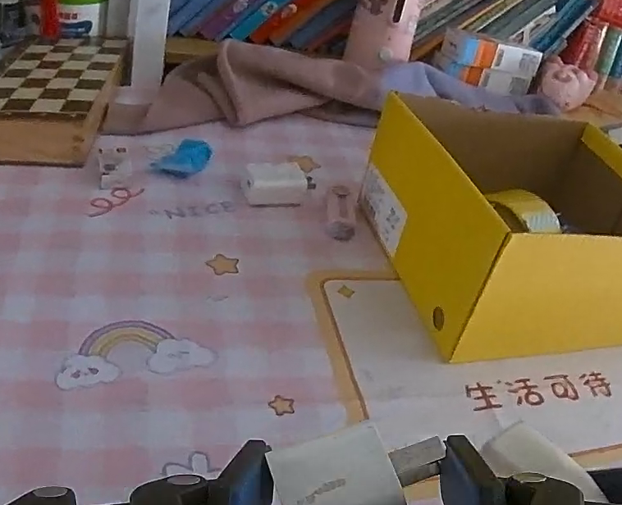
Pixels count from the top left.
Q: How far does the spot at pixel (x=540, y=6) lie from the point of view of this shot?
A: 85.0 centimetres
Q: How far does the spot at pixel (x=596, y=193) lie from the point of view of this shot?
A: 58.2 centimetres
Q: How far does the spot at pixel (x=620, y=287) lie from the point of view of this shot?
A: 42.8 centimetres
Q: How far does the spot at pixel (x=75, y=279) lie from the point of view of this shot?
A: 43.1 centimetres
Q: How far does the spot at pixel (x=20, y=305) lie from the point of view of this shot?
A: 40.0 centimetres
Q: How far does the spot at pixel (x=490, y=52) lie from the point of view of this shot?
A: 81.8 centimetres
